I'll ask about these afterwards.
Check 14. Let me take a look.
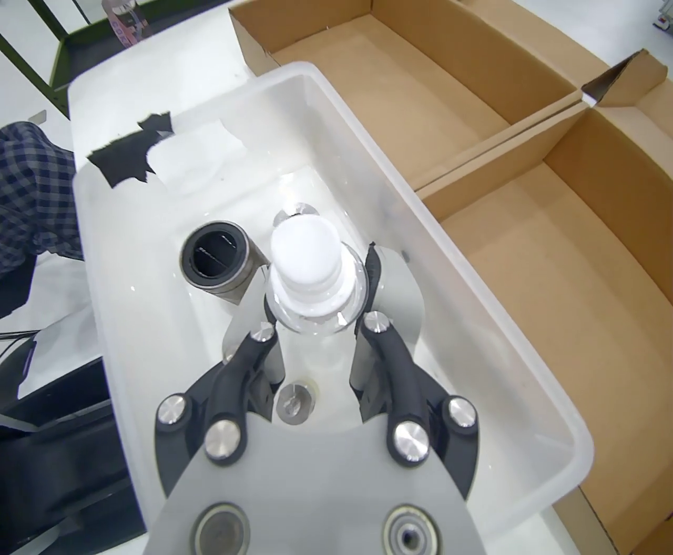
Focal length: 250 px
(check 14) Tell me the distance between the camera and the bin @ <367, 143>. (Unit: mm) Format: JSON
{"value_mm": 159}
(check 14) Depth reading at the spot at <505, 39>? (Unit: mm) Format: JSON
{"value_mm": 225}
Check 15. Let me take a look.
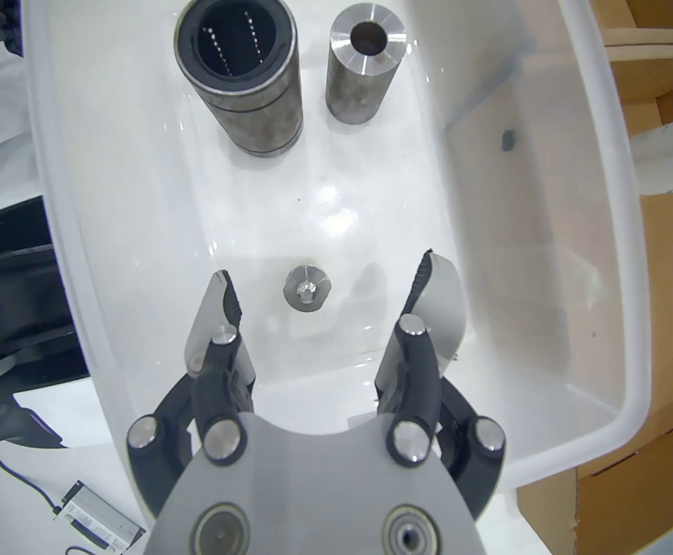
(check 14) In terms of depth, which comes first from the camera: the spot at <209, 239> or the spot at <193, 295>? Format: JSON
{"value": "spot at <209, 239>"}
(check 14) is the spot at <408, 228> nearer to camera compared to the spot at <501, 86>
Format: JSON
{"value": true}
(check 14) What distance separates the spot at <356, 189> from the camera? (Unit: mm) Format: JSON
{"value_mm": 208}
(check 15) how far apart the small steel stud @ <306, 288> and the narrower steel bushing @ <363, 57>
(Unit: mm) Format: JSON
{"value_mm": 116}
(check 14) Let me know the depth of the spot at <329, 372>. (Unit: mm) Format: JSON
{"value_mm": 210}
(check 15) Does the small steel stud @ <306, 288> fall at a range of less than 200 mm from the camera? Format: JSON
{"value": true}
